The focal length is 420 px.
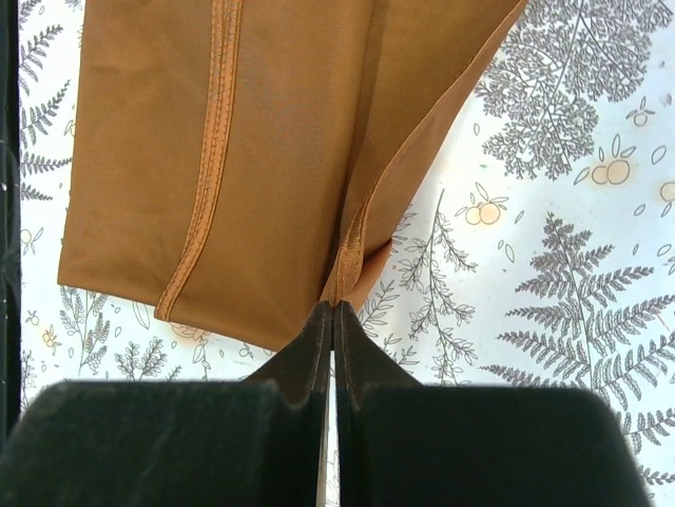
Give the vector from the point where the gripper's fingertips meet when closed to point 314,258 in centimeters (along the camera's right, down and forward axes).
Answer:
(-1.0, -1.9, 5.3)

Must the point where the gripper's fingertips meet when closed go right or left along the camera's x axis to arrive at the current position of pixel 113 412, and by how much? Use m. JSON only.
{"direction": "left", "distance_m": 0.017}

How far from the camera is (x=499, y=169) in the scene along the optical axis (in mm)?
199

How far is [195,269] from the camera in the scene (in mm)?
224

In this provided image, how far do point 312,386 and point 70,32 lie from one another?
0.258 metres

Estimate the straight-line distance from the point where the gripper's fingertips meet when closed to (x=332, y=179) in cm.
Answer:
7.6

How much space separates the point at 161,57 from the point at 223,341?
0.517 feet

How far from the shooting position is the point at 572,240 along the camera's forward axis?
197 millimetres

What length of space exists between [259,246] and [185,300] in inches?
2.29

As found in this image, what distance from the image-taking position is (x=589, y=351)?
20.1 cm

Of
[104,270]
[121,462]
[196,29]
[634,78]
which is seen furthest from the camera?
[104,270]

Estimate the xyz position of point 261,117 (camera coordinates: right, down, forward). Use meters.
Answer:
(-0.038, -0.069, 0.205)

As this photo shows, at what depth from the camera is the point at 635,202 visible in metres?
0.190

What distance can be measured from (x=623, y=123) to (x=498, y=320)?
0.353 feet

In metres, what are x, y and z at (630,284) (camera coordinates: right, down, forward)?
(0.139, 0.013, 0.195)

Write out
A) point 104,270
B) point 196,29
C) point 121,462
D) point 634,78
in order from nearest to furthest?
point 121,462 → point 634,78 → point 196,29 → point 104,270

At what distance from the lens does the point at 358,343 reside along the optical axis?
10.2 cm

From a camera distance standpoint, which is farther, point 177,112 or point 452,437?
point 177,112

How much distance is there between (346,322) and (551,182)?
0.445 ft

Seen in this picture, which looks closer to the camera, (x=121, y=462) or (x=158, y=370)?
(x=121, y=462)

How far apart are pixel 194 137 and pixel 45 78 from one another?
99 millimetres

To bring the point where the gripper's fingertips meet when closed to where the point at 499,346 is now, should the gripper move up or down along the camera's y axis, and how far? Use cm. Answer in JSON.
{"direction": "down", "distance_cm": 2.6}

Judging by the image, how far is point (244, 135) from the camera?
0.211 m

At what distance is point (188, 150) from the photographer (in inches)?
8.79

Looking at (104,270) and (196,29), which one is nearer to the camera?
(196,29)

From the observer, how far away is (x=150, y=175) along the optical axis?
0.750 ft

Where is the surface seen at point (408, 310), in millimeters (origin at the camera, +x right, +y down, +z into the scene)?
(36, 27, 214)
